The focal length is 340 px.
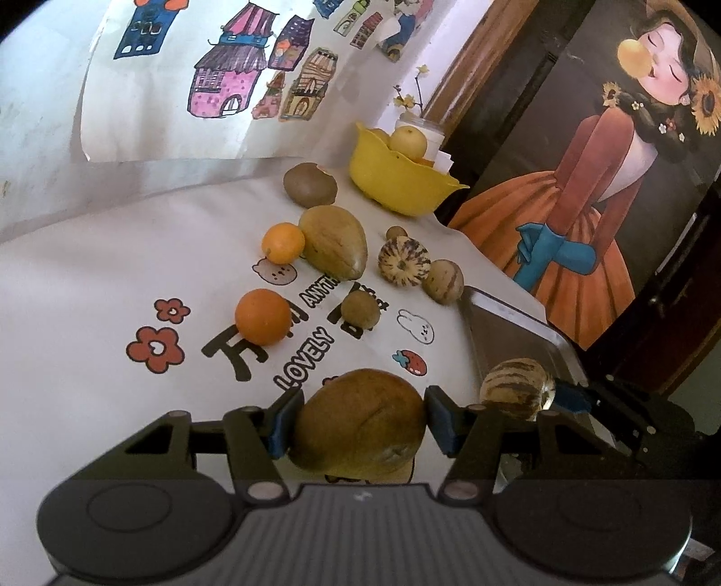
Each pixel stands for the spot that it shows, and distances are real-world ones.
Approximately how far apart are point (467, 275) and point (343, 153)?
310 mm

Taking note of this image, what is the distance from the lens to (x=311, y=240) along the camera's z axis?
265mm

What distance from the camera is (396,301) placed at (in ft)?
1.044

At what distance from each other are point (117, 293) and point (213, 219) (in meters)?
0.128

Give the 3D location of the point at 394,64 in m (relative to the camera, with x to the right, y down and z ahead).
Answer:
(0.054, -0.439, 0.468)

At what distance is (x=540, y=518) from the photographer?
4.6cm

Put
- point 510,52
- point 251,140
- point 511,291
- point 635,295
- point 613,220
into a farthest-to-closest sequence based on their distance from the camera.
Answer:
point 635,295 → point 613,220 → point 510,52 → point 511,291 → point 251,140

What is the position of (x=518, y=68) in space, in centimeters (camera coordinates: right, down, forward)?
(40.2, -63.4, 62.2)

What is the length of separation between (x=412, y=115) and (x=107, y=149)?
45.9 cm

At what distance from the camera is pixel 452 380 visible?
266 mm

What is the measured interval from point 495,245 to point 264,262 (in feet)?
2.495

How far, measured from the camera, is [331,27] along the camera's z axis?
0.891ft

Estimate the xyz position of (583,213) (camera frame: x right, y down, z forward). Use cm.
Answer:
(59.5, -27.0, 73.3)

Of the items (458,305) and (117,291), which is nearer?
(117,291)

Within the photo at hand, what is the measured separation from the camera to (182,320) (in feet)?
0.564

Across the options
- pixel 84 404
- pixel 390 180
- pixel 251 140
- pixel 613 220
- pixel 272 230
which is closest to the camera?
pixel 84 404

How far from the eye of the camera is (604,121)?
0.598 meters

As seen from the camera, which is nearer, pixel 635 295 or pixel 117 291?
pixel 117 291

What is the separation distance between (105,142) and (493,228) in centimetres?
87.4

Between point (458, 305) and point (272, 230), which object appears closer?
point (272, 230)

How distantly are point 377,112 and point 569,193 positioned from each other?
1.805 ft

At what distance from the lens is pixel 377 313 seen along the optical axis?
9.91 inches

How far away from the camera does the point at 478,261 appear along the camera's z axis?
0.585 meters
